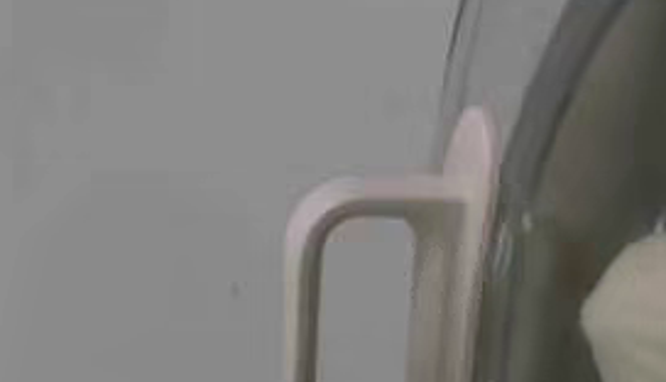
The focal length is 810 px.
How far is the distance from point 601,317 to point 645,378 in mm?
26

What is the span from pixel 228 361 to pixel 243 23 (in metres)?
0.217

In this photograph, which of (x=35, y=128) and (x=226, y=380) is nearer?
(x=35, y=128)

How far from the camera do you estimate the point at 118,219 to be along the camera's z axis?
50.0cm

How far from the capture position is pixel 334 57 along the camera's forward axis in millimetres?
496

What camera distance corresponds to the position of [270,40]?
490 mm

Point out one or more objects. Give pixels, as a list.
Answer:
- thin cream handle (302, 297)

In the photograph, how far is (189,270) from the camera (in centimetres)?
51.1

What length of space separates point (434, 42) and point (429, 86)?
0.087ft

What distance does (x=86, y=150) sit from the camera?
0.488 m

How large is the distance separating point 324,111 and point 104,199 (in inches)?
5.84

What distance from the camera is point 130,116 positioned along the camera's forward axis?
48.8 cm

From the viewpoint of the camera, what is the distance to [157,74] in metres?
0.485

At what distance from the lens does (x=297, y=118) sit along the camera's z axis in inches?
19.70

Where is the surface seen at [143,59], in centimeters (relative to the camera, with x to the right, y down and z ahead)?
(-11.6, -7.9, 48.2)

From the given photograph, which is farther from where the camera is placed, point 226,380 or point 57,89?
point 226,380

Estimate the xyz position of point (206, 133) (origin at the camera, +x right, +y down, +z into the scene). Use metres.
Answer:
(-0.079, -0.035, 0.496)
